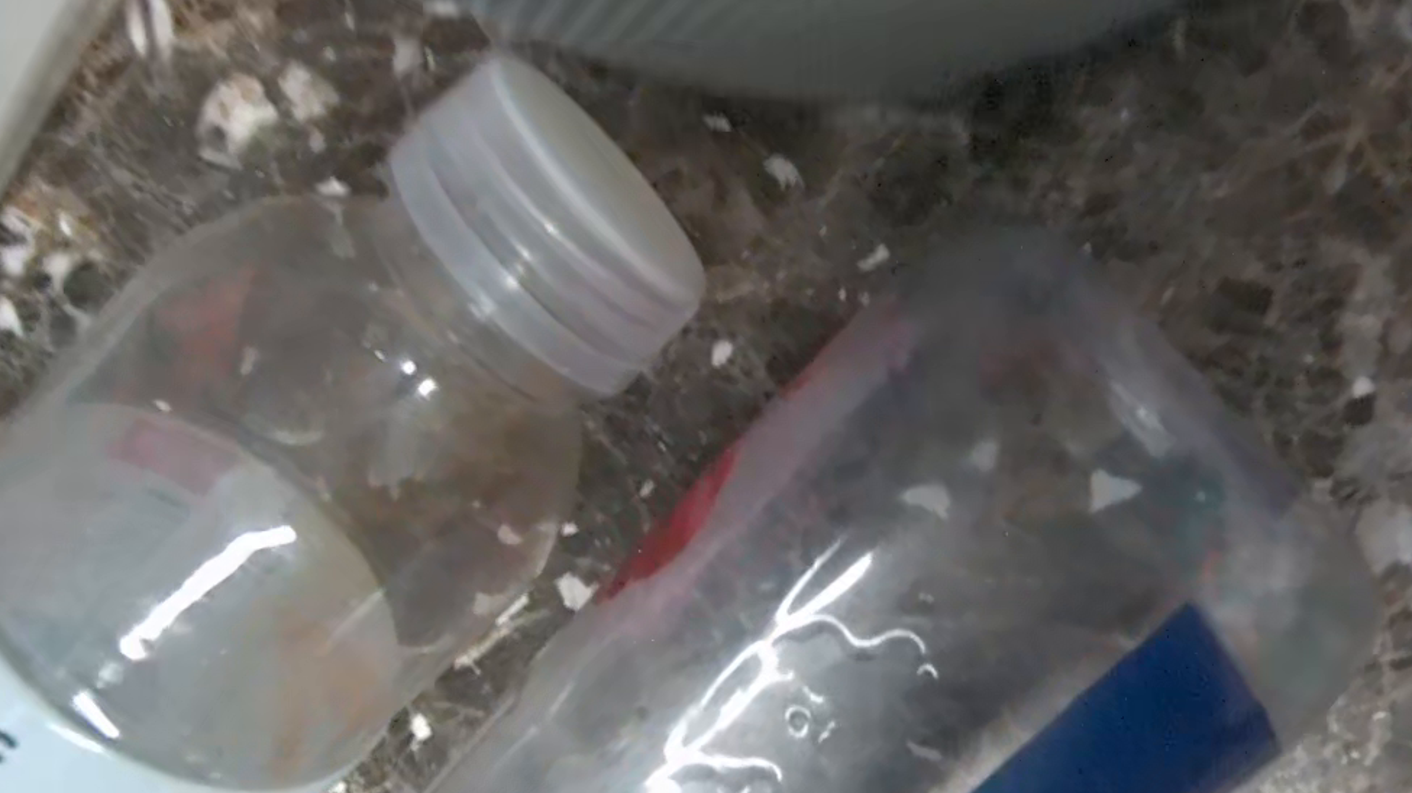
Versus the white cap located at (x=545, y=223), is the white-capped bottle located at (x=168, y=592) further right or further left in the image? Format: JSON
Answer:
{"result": "left"}
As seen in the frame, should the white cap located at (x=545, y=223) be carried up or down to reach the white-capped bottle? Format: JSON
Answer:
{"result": "down"}
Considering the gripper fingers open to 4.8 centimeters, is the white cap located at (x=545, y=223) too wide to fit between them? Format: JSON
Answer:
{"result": false}
